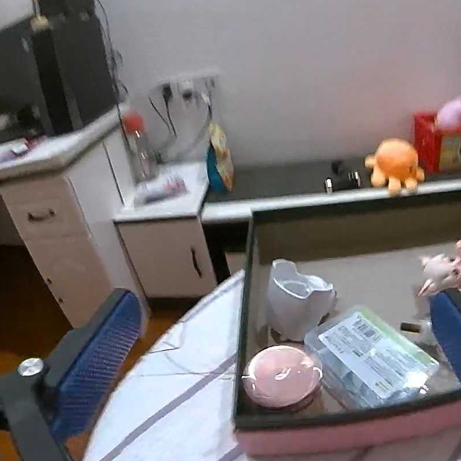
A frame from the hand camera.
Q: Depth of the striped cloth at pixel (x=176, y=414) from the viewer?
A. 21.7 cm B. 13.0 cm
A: A.
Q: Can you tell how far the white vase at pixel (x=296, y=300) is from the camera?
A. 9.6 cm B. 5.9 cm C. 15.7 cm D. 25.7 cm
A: D.
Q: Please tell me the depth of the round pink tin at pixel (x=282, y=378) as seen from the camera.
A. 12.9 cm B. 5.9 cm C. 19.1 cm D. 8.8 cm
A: C.
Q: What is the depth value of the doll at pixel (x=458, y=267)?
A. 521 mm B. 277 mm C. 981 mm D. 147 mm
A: B.
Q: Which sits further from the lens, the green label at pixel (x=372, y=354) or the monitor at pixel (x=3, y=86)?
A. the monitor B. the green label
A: A.
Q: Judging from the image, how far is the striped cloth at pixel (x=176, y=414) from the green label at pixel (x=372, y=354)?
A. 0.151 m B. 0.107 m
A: A.
